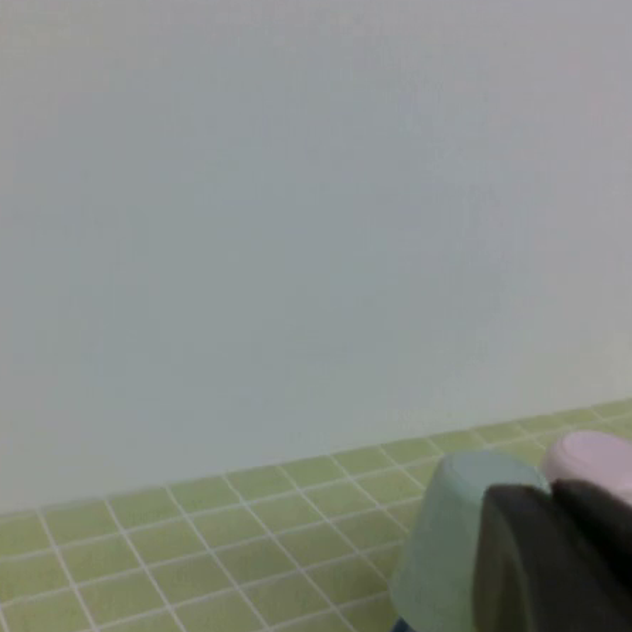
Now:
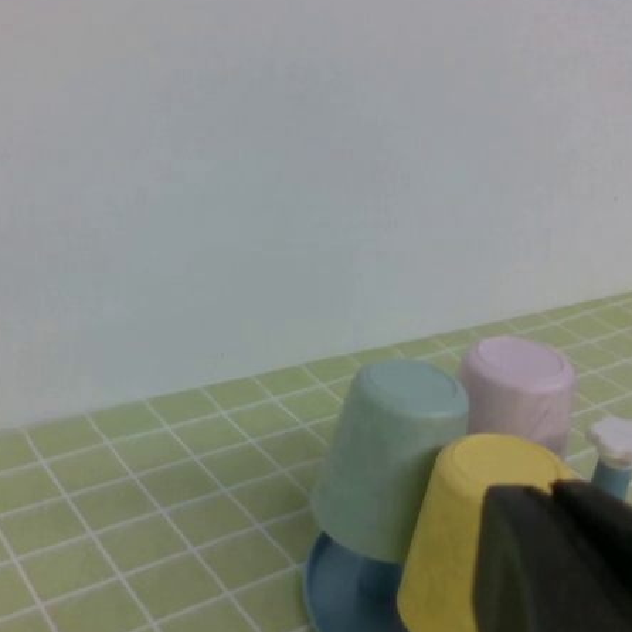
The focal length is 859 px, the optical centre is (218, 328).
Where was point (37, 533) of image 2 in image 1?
[117, 604]
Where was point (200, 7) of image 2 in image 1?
[290, 104]
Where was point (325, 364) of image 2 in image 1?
[402, 445]
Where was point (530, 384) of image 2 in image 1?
[616, 480]
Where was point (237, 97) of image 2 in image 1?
[322, 186]
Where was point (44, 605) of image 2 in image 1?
out of view
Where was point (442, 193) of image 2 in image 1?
[524, 279]
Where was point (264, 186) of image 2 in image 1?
[345, 270]
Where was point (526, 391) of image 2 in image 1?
[611, 487]
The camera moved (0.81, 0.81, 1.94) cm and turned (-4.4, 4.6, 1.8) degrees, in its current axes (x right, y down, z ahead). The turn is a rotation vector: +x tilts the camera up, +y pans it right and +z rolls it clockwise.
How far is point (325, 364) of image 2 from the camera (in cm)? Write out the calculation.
Match in image 1: (402, 445)
Lens distortion: small
Without the rotation = (402, 445) rotated by (4.4, -4.6, -1.8) degrees = (332, 373)
Shift in y = 373 - 364 = 9 px, too small to triangulate
Estimated depth ≈ 77.0 cm
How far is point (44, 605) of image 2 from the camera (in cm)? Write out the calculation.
Match in image 1: out of view, so can't triangulate
Estimated depth ≈ 49.7 cm
